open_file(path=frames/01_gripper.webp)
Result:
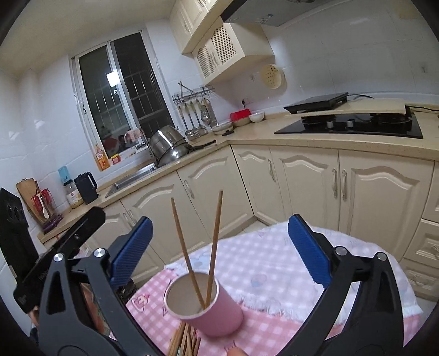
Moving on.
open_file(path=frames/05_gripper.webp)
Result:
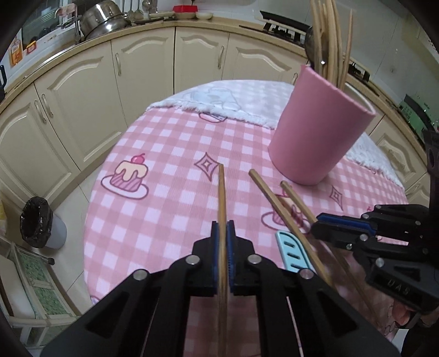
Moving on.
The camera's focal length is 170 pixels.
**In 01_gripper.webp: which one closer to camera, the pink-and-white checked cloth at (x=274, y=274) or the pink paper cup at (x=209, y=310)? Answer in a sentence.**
The pink paper cup is closer.

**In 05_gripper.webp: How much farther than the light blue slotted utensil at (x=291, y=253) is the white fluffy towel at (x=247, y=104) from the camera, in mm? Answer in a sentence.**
That's about 115 mm.

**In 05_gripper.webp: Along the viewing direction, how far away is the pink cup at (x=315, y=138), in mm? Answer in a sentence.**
That's 125 mm.

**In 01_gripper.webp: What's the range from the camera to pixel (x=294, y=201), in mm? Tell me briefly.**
Around 892 mm.

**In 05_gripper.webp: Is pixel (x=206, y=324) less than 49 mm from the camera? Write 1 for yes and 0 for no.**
0

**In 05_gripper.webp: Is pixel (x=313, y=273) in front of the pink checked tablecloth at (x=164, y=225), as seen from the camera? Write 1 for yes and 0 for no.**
1

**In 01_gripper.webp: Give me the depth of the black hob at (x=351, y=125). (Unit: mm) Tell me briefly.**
509 mm from the camera.

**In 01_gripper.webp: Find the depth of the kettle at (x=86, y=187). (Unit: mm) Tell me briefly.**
Around 998 mm.

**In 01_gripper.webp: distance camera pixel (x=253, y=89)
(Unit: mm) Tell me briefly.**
About 1515 mm.

